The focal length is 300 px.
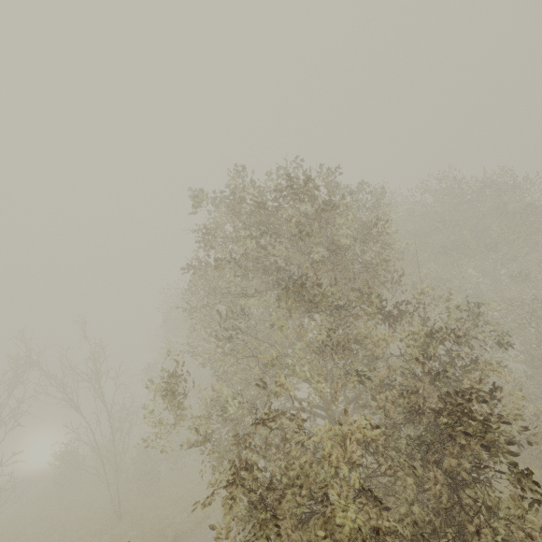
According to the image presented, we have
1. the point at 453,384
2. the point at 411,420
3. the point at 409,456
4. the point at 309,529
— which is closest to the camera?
the point at 309,529

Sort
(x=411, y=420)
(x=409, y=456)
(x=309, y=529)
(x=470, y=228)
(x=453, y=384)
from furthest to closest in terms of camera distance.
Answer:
(x=470, y=228) → (x=453, y=384) → (x=409, y=456) → (x=411, y=420) → (x=309, y=529)

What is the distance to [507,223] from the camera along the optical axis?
51.3 ft

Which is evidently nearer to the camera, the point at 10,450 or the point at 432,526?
the point at 432,526

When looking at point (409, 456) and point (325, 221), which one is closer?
point (409, 456)

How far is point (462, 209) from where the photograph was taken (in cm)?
1876

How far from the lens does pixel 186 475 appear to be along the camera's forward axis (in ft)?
66.4

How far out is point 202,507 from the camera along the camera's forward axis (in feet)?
15.7

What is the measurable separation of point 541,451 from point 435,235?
1109cm

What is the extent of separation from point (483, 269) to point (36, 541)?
30515mm

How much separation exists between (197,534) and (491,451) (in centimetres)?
1404

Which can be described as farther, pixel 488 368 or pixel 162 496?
pixel 162 496

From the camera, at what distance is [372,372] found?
6992 mm

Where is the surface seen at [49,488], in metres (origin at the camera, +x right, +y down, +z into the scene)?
(-17.90, 17.56, 23.68)

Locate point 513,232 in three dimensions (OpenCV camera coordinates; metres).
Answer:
(13.65, -2.20, 17.23)

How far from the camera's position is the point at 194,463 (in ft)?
72.2

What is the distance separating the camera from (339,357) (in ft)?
28.1

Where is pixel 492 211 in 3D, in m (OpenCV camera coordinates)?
(12.42, -3.35, 17.18)

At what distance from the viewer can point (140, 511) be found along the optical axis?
15959mm

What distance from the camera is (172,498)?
17259 millimetres

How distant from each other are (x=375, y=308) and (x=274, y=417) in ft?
10.9
